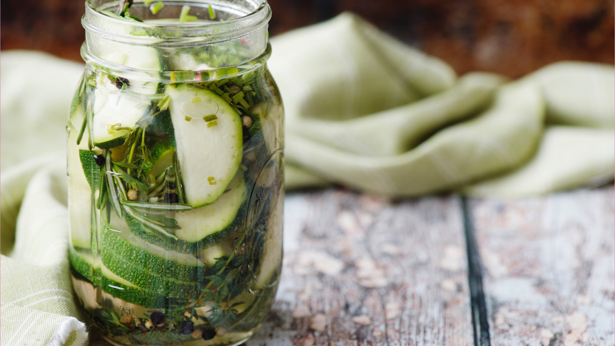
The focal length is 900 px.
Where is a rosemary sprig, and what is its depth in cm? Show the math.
Location: (157, 206)
Edges: (120, 202), (191, 208)
Size in pixels = √((191 − 120)² + (208 − 202)²) = 71 px
Physical size ≈ 2.7 cm
Distance from the camera = focal length × physical size / size in pixels = 900 × 2.7 / 71 = 34.2 cm
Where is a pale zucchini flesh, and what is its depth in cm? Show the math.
Location: (205, 142)
Edges: (196, 87), (213, 202)
Size in pixels = √((213 − 196)² + (202 − 87)²) = 116 px
Physical size ≈ 4.4 cm
Distance from the camera = focal length × physical size / size in pixels = 900 × 4.4 / 116 = 34.1 cm
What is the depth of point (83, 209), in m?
0.37
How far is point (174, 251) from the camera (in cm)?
34.9
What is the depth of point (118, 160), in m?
0.34
